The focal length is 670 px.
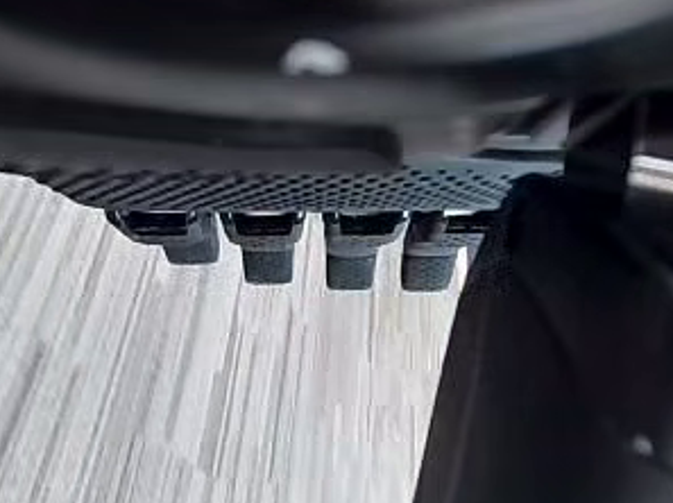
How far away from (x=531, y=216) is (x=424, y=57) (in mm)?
19

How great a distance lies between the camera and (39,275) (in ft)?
2.913

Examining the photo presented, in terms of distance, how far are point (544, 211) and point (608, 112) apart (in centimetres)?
1.1

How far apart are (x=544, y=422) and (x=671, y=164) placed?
0.019 meters

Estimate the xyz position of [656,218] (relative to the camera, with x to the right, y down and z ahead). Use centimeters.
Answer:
(2.1, -0.2, 4.5)

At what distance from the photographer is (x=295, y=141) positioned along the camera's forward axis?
0.062 meters

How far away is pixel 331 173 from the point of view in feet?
0.251

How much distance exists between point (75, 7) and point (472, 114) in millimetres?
31

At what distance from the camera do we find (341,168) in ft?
0.229

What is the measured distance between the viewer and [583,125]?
53 mm

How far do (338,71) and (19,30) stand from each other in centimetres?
2.3

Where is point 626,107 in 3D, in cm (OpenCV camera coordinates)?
(2.0, -1.0, 4.8)

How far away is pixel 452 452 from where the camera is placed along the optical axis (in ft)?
0.212

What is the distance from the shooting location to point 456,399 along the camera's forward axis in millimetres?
67

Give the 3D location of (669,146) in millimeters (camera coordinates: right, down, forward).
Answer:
(22, -7, 45)

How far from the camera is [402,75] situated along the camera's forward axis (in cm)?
5.2

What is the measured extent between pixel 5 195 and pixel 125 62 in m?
0.913

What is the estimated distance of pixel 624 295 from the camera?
0.043 m
